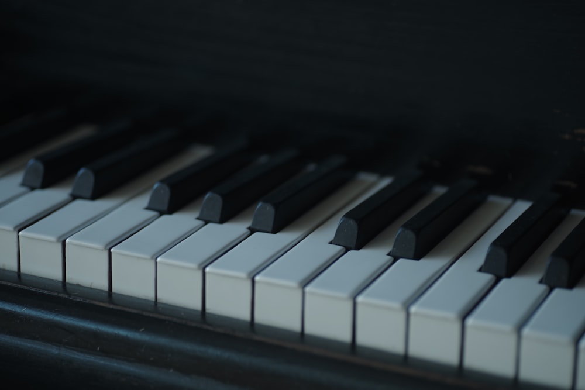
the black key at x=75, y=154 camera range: 696 mm
